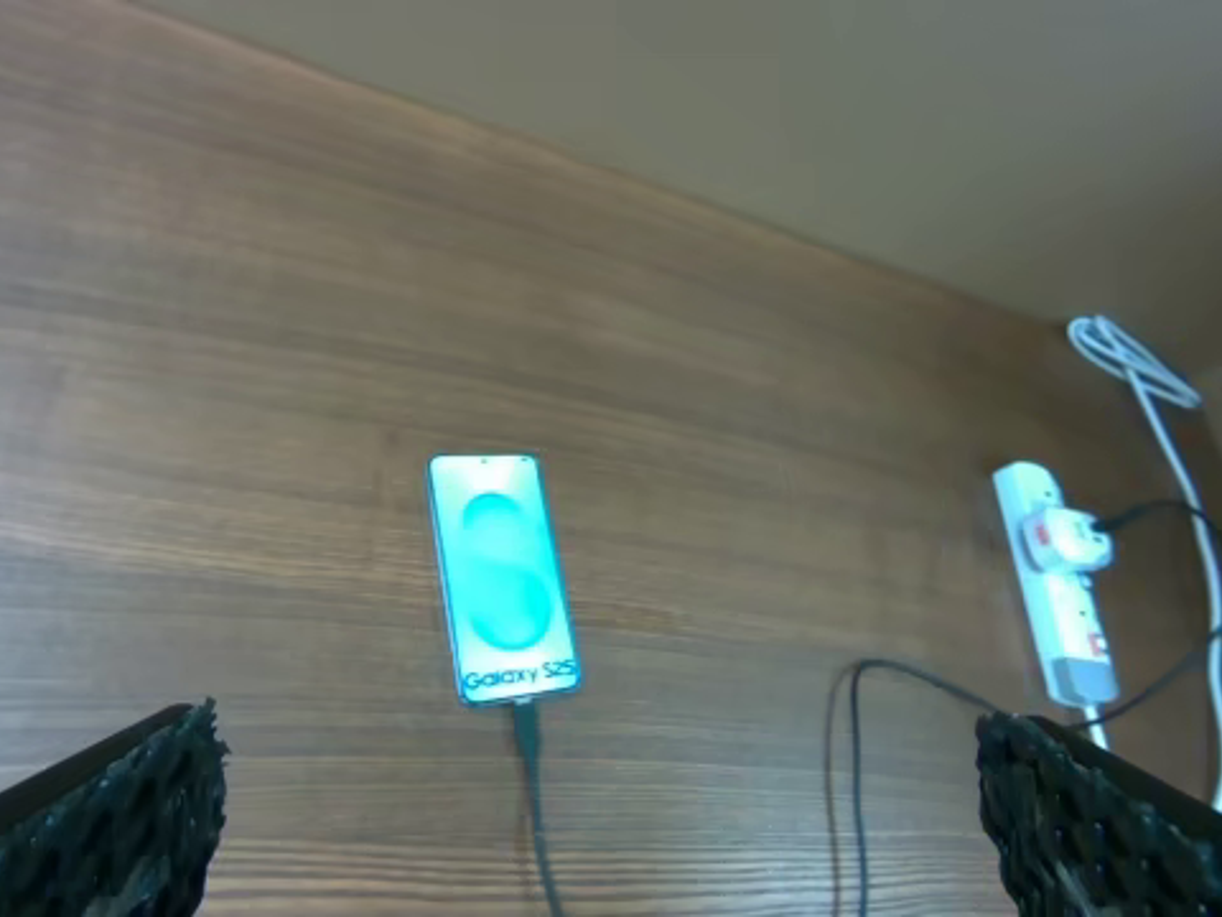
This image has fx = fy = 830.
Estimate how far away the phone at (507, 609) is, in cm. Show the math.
Physical span ≈ 14.1 cm
Opposite edges: (484, 457), (521, 699)
Apparent span = √((521 − 484)² + (699 − 457)²) = 245 px
Distance = focal length × physical span ÷ apparent span = 830 × 14.1 ÷ 245 = 47.8 cm
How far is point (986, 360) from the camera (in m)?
0.789
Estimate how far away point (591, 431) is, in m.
0.545
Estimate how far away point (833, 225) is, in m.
0.742
